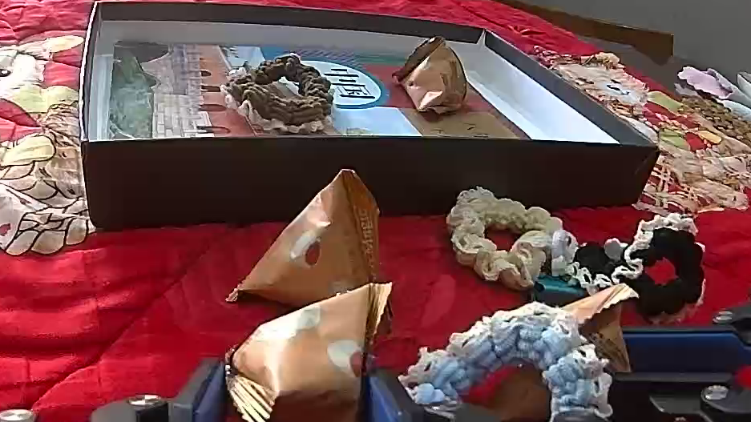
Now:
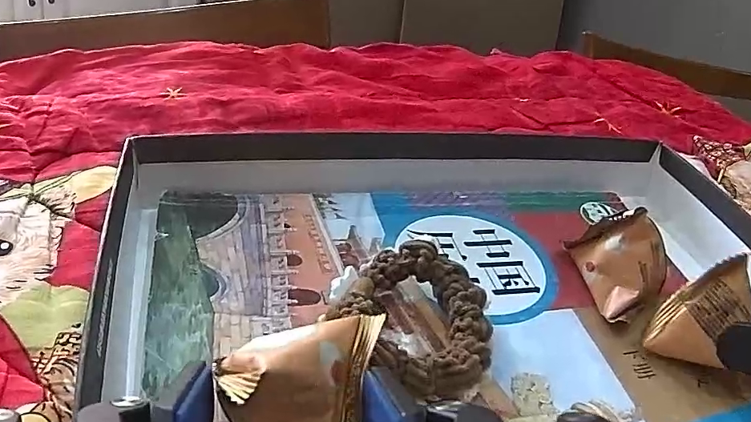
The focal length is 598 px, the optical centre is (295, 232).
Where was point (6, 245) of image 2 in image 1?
[6, 72]
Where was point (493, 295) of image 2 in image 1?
[340, 97]
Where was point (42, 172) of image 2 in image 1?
[23, 39]
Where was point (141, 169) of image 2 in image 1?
[103, 24]
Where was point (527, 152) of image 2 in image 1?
[375, 27]
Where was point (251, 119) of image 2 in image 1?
hidden
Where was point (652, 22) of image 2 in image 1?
out of view
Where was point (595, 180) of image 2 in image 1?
hidden
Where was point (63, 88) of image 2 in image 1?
out of view
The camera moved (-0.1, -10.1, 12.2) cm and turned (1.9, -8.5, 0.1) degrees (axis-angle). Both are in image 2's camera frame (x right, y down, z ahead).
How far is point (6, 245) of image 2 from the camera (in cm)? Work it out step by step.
Match in image 1: (6, 72)
Lens distortion: too large to triangulate
Estimated depth ≈ 26.1 cm
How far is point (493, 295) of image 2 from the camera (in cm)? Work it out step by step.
Match in image 1: (340, 97)
Lens distortion: too large to triangulate
Estimated depth ≈ 24.5 cm
